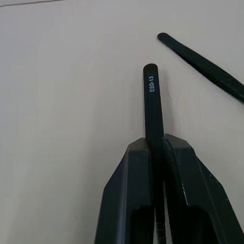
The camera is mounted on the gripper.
Query: Of the tweezers at [153, 101] and pixel [27, 239], which is a longer way from the camera? Reply in plain English.
Result: Checking the tweezers at [153, 101] against pixel [27, 239], the farther from the camera turns out to be the tweezers at [153, 101].
Query: Guess how far pixel [192, 86] is from the lens. Round it. Reply in plain English.
Result: Pixel [192, 86] sits 12 centimetres from the camera.
Query: How far away does pixel [158, 226] sit from the point where this was shot? Round it. Reply in plain English.
Result: The distance between the lens and pixel [158, 226] is 8 centimetres.
Query: What depth does the camera see pixel [110, 128] at? Round it. Reply in plain English.
Result: Looking through the camera, pixel [110, 128] is about 11 centimetres away.
Query: What's the z-distance of pixel [178, 67] from the camera? Round it. Reply in plain English.
Result: The depth of pixel [178, 67] is 13 centimetres.
Query: How far back from the lens is pixel [167, 123]? Round it. Reply in plain English.
Result: As far as I can tell, pixel [167, 123] is 11 centimetres from the camera.
Query: How far away from the viewer does pixel [70, 200] sit? Round it. Reply in plain English.
Result: From the lens, pixel [70, 200] is about 9 centimetres away.
